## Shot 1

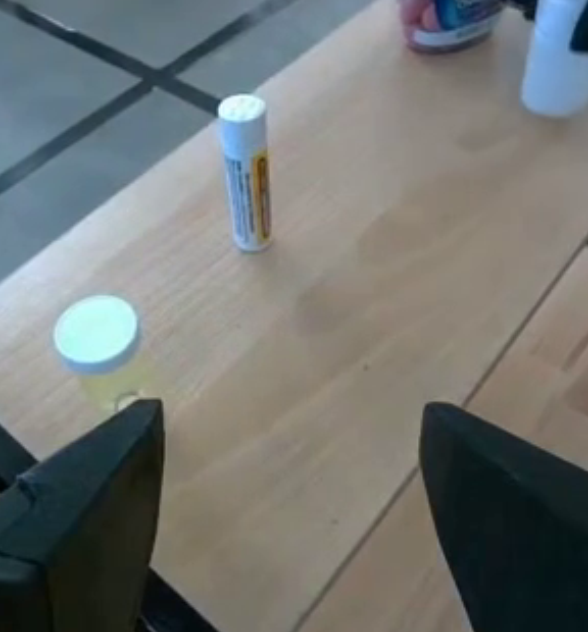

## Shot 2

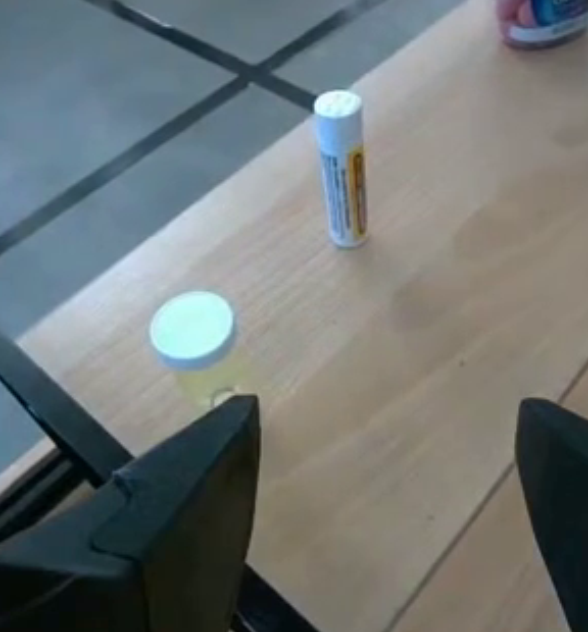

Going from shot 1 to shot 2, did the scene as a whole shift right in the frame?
yes
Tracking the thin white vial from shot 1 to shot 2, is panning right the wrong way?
no
